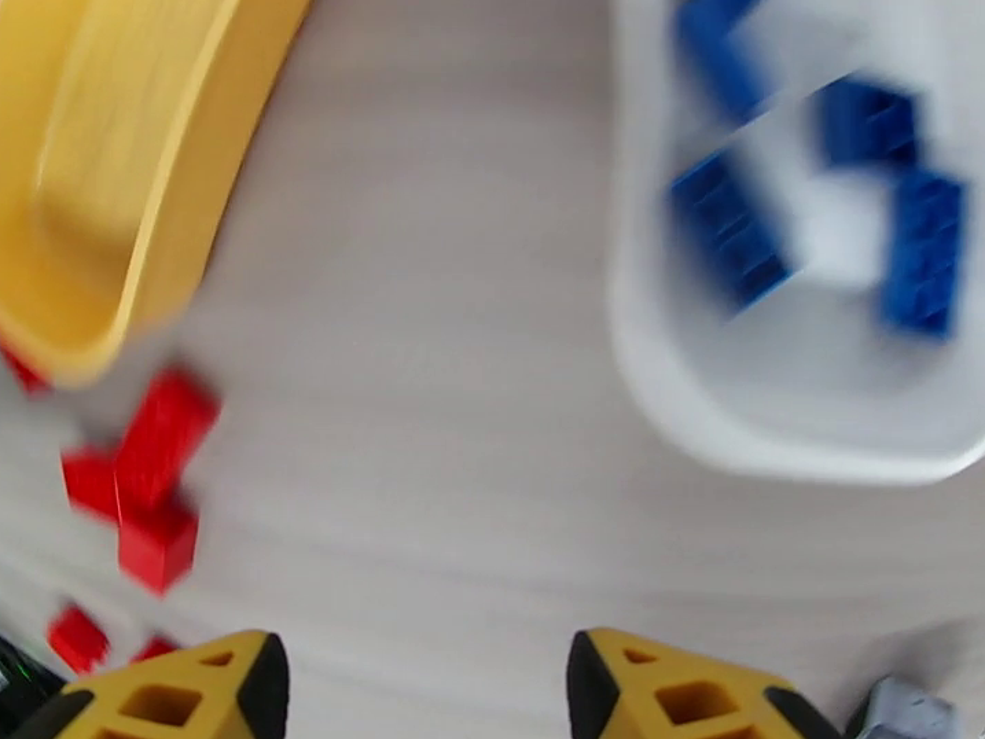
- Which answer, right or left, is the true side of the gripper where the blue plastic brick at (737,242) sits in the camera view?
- Right.
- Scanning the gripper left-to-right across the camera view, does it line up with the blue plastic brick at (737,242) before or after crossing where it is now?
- After.
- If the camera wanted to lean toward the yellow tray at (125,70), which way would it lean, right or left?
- Left.
